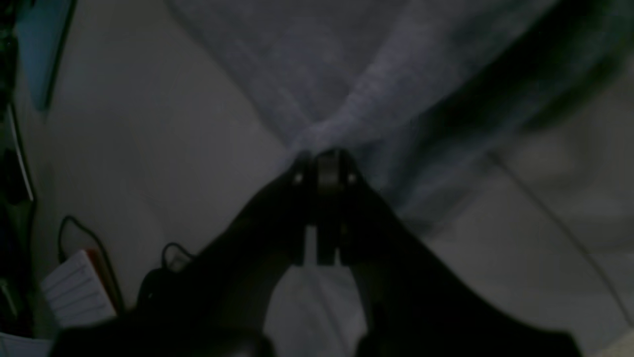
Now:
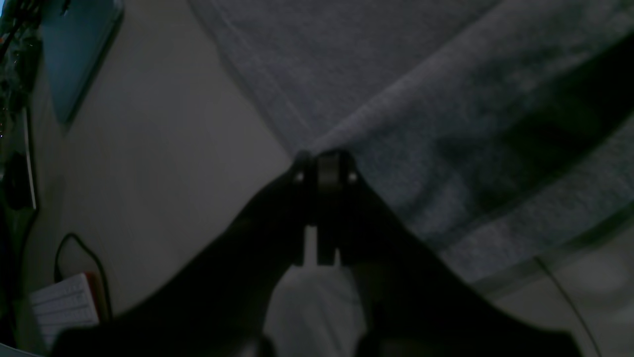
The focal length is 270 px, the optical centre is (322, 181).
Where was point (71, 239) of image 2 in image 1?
[69, 221]
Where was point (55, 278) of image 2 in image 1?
[60, 260]
